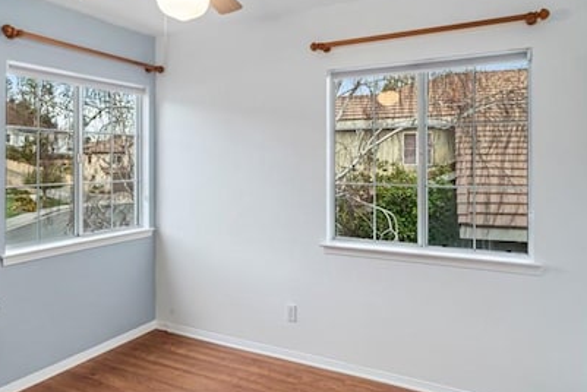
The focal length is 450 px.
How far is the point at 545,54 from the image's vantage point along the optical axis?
243 cm

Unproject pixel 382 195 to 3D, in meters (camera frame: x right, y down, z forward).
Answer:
(0.57, -0.01, 3.00)

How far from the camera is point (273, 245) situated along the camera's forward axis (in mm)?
3255

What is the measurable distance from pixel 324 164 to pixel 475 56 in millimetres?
1101

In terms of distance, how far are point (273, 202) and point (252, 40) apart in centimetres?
118

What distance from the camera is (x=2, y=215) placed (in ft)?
8.43

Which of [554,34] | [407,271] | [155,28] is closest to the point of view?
[554,34]

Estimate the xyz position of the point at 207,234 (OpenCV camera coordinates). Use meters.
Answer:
(-0.67, 0.30, 3.50)

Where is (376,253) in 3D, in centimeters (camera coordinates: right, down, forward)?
(51, 36, 291)

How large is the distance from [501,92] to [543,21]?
41 cm

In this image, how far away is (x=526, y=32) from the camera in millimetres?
2470

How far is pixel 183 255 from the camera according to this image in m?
3.60

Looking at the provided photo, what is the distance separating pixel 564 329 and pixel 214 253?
2.25 m

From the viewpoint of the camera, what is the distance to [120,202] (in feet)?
11.4

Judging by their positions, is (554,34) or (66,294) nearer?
(554,34)

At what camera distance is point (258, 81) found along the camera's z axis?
3.22 metres

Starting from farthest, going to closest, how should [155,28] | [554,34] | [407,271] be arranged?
[155,28]
[407,271]
[554,34]

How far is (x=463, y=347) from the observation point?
108 inches

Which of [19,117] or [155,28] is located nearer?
[19,117]

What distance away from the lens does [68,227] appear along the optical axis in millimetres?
3070

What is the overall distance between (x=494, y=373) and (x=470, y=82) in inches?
65.2

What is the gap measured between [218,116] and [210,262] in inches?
44.2
